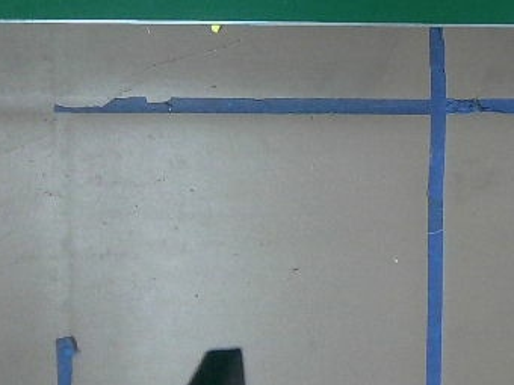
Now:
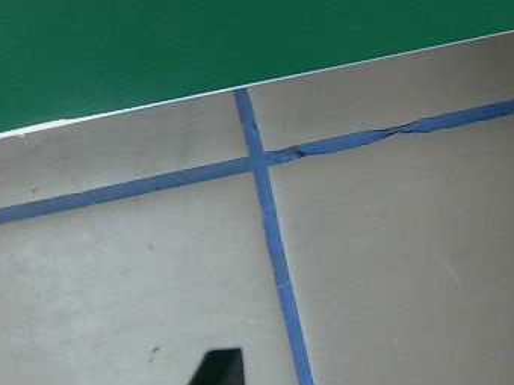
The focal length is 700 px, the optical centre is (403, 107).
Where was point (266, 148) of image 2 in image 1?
[449, 95]
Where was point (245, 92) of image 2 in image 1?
[441, 38]
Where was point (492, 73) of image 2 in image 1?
out of view
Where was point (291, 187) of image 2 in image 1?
[464, 138]
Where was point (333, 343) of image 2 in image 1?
[468, 300]
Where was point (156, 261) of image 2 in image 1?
[316, 183]
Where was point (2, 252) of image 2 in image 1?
[167, 141]
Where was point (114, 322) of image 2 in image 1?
[260, 233]
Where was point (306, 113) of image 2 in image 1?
[495, 70]
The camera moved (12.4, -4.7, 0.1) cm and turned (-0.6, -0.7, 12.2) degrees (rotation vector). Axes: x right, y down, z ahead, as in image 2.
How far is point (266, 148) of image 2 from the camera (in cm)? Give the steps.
In image 1: (449, 95)
Lens distortion: small
Corrected for the turn = (449, 95) rotated by (0.6, 0.7, -12.2) degrees = (453, 77)
Parallax in x = 453 - 266 = 187 px
Pixels from centre = 453 - 403 = 50 px
Depth = (focal length * move right - pixels from centre * move ahead) / parallax = (700 * 12.4 - 50 * 0.1) / 187 = (8680 - 5) / 187 = 8675 / 187 = 46.4 cm
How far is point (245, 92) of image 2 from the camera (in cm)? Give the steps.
In image 1: (441, 38)
Lens distortion: small
Corrected for the turn = (441, 38) rotated by (0.6, 0.7, -12.2) degrees = (433, 23)
Parallax in x = 433 - 245 = 188 px
Pixels from centre = 433 - 403 = 30 px
Depth = (focal length * move right - pixels from centre * move ahead) / parallax = (700 * 12.4 - 30 * 0.1) / 188 = (8680 - 3) / 188 = 8677 / 188 = 46.2 cm
